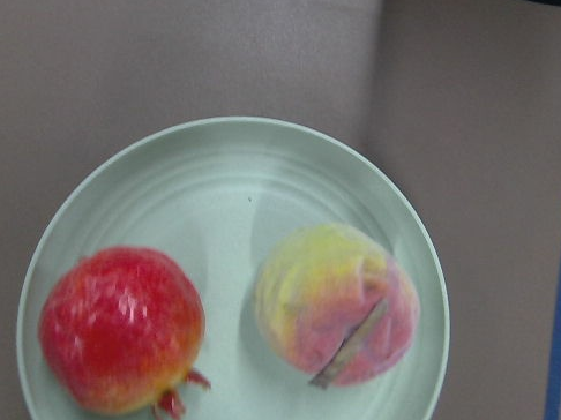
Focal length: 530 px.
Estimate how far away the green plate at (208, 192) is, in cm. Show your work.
Real size ≈ 22.4 cm
Edge pixels: (25, 278), (442, 278)
Apparent size = 442 - 25 = 417 px
Distance from the camera = focal length × real size / apparent size = 530 × 22.4 / 417 = 28.5 cm
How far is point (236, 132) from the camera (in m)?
0.30
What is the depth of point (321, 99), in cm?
33.2
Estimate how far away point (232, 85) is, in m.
0.33
